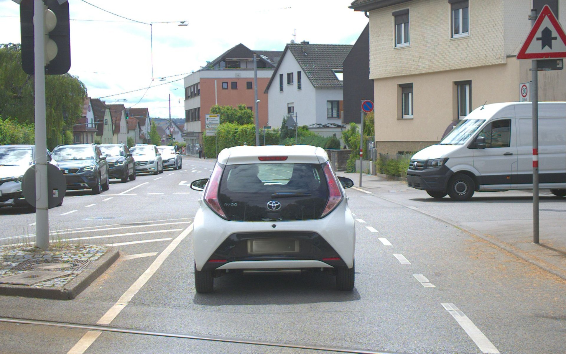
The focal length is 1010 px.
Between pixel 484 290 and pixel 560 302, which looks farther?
pixel 484 290

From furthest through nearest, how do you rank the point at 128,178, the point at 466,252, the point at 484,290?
1. the point at 128,178
2. the point at 466,252
3. the point at 484,290

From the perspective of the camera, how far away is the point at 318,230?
9436 mm

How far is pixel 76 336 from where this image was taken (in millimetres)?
8133

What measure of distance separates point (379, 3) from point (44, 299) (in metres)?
32.1

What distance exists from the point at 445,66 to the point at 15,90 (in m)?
28.2

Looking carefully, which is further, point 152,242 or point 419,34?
point 419,34

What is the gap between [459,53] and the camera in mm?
36182

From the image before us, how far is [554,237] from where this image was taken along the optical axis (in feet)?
49.9

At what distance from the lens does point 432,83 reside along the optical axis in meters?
38.1

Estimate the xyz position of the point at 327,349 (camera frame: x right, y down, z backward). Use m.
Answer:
(0.35, 1.33, -7.67)

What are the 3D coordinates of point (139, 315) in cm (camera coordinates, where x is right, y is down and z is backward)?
(-129, 128, -918)

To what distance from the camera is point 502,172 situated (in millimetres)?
25582

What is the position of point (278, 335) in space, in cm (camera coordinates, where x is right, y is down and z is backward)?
(-2, 131, -822)

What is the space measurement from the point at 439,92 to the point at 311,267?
29.0 m

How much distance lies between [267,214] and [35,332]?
2.41m

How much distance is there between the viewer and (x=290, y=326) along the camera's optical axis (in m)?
8.49

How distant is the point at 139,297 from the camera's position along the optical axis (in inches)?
396

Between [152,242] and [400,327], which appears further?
[152,242]

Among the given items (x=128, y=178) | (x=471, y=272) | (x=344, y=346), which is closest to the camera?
(x=344, y=346)

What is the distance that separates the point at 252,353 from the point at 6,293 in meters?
3.56

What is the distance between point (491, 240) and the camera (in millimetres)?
15409

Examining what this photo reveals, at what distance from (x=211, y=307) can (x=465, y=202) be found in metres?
16.8
